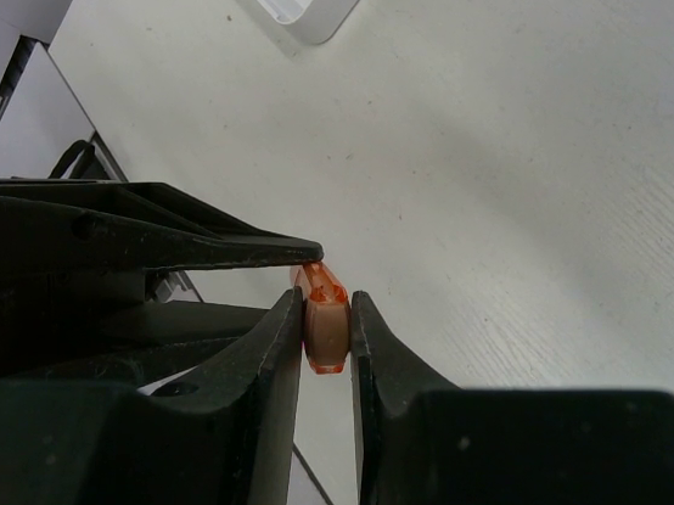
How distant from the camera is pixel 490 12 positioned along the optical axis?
0.323m

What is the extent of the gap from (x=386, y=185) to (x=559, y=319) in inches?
6.08

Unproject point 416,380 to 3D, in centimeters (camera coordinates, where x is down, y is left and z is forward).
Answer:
(2.1, -1.3, 8.0)

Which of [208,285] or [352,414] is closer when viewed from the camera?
[352,414]

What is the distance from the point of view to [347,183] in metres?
0.383

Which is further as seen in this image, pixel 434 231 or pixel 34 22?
pixel 34 22

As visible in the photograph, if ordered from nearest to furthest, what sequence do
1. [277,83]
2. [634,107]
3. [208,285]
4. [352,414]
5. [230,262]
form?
1. [230,262]
2. [634,107]
3. [352,414]
4. [277,83]
5. [208,285]

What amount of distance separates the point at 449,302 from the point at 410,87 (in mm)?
162

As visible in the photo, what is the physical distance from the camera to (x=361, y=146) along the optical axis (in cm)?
37.6

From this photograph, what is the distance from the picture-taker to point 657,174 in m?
0.271

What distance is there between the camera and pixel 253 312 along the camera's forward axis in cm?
19.4

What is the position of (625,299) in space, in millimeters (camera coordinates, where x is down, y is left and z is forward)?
(28, -173, 279)

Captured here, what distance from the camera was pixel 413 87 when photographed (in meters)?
0.353

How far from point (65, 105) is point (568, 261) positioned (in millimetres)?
606

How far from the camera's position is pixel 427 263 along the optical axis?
346 mm

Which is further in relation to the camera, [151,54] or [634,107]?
[151,54]

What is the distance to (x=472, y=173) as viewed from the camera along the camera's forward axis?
329mm

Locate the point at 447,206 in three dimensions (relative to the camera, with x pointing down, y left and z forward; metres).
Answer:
(-0.033, -0.079, 0.339)

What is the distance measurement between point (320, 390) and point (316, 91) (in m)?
0.248

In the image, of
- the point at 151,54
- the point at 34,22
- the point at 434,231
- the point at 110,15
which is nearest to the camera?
the point at 434,231

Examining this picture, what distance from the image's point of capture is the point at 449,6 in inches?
13.35

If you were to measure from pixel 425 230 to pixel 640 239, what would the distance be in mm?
136

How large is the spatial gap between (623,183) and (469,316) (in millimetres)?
129
